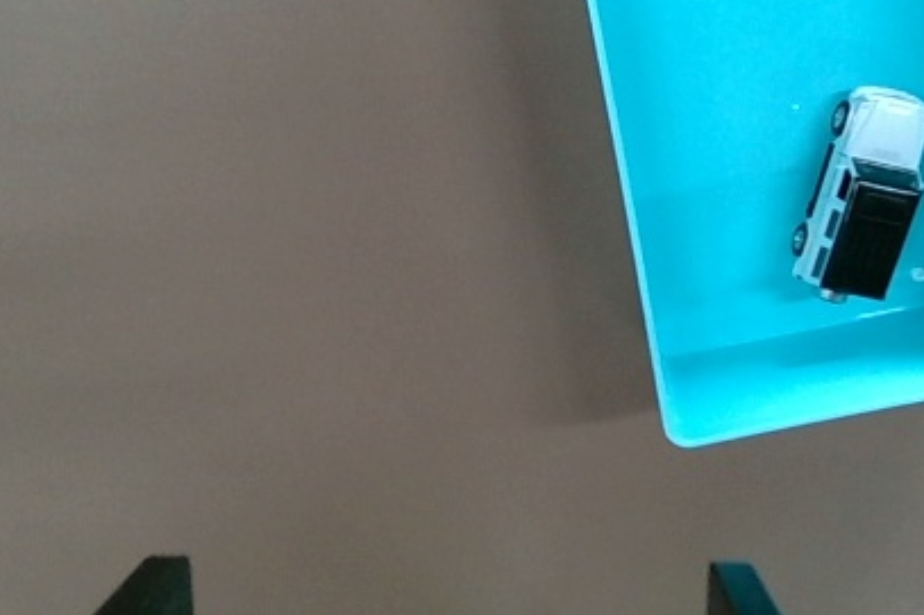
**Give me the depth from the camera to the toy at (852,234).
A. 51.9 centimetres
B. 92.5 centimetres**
A.

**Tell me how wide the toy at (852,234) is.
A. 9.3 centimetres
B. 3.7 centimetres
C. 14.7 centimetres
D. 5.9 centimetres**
D.

